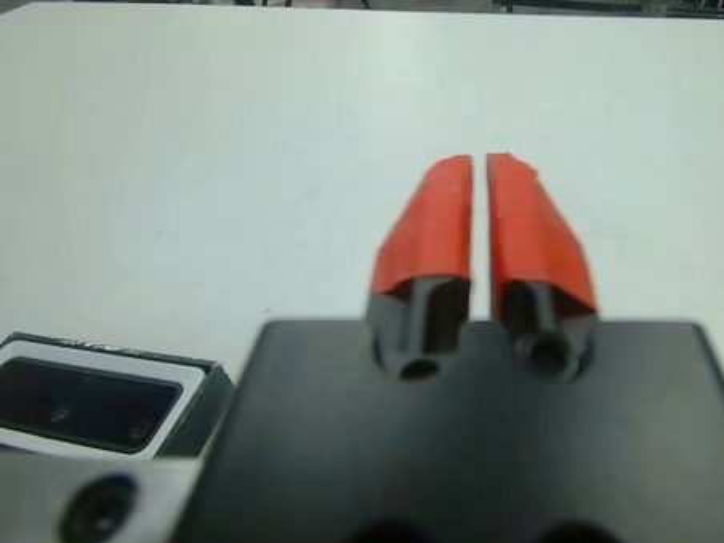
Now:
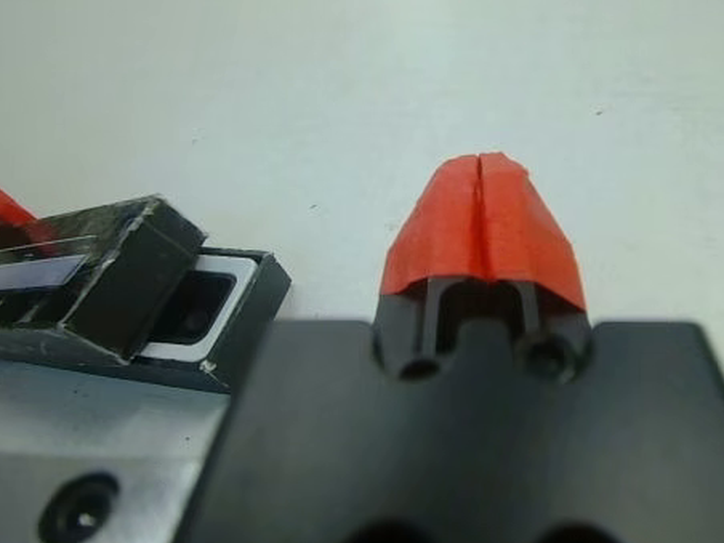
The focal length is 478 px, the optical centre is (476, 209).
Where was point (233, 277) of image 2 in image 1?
[180, 387]
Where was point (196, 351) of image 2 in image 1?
[139, 457]
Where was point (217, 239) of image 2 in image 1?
[169, 340]
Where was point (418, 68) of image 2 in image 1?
[382, 178]
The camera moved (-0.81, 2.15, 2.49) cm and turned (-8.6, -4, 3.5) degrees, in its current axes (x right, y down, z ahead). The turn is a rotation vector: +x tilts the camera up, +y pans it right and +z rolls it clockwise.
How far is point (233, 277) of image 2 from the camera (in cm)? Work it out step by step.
Match in image 1: (180, 387)
Lens distortion: small
Without the rotation = (180, 387) rotated by (8.6, 4, -3.5) degrees = (244, 319)
Shift in y = 319 - 277 = 42 px
Pixels from centre = 319 - 209 = 110 px
Depth = (focal length * move down - pixels from centre * move ahead) / shift = (478 * 2.15 - 110 * 2.49) / 42 = (1027.7 - 273.9) / 42 = 753.8 / 42 = 17.9 cm
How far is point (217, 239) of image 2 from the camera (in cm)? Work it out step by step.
Match in image 1: (169, 340)
Lens distortion: small
Without the rotation = (169, 340) rotated by (8.6, 4, -3.5) degrees = (228, 278)
Shift in y = 278 - 239 = 39 px
Pixels from centre = 278 - 209 = 69 px
Depth = (focal length * move down - pixels from centre * move ahead) / shift = (478 * 2.15 - 69 * 2.49) / 39 = (1027.7 - 171.81) / 39 = 855.89 / 39 = 21.9 cm
